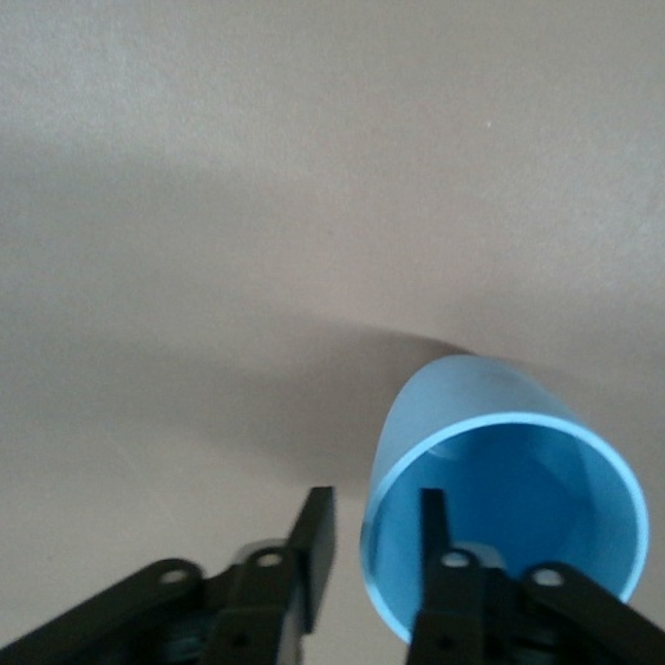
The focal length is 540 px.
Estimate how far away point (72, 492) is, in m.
0.24
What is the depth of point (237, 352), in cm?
22.8
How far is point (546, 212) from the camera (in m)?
0.22
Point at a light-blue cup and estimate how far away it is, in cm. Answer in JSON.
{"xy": [538, 491], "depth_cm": 19.4}
